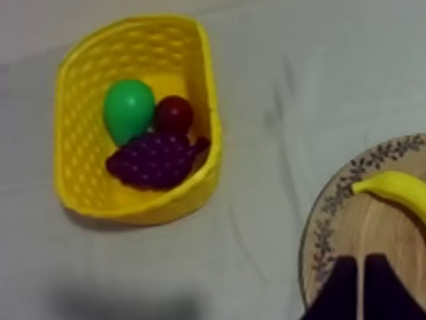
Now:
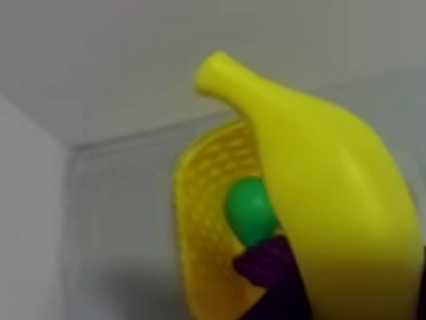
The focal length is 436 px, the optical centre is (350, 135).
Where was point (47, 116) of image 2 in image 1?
out of view
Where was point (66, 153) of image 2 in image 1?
out of view
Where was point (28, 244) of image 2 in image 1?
out of view
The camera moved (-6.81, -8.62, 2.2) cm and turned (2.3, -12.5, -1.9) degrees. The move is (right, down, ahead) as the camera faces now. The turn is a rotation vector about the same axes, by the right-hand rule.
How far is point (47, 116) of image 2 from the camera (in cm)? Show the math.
Match in image 1: out of view, so can't triangulate
Depth ≈ 54.4 cm
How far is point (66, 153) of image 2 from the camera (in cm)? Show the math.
Match in image 1: out of view, so can't triangulate
Depth ≈ 60.9 cm
